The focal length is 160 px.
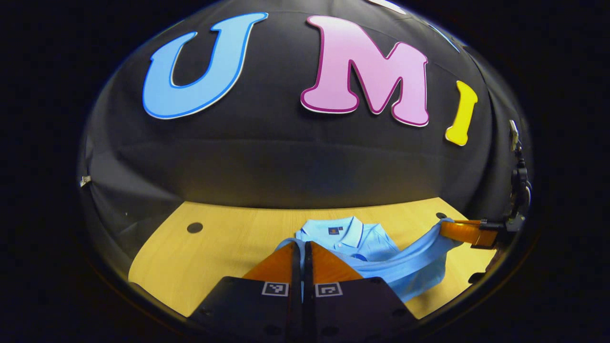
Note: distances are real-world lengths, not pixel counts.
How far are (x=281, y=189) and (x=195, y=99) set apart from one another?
1.057 ft

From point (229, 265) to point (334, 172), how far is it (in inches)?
13.54

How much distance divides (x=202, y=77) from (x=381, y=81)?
0.362 metres

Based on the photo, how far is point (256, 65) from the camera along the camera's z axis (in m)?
0.201

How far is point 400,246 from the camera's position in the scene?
30.3 cm

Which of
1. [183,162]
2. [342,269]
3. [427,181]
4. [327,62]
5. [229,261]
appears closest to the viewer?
[342,269]

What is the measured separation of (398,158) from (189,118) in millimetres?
515

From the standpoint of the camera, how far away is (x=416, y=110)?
0.910 ft

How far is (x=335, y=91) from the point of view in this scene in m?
0.249

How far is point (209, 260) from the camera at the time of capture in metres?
0.238

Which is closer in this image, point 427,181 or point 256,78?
point 256,78

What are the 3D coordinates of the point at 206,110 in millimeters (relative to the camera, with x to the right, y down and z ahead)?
(-204, -146, 233)

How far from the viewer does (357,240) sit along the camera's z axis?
13.49 inches

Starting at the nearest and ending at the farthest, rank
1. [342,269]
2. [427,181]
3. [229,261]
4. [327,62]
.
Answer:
[342,269] → [327,62] → [229,261] → [427,181]

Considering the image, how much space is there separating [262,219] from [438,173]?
2.073ft

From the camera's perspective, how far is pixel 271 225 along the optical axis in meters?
0.390

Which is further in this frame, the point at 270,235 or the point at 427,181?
the point at 427,181

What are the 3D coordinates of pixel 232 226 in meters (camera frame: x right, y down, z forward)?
(-0.206, 0.162, 0.362)

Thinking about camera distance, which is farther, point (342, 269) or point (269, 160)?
point (269, 160)

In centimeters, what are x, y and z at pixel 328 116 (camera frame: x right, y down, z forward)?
(4.0, -12.8, 27.9)

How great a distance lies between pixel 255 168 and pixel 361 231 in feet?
1.068

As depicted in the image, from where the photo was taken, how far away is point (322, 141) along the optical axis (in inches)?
12.26

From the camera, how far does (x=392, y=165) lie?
1.208 ft
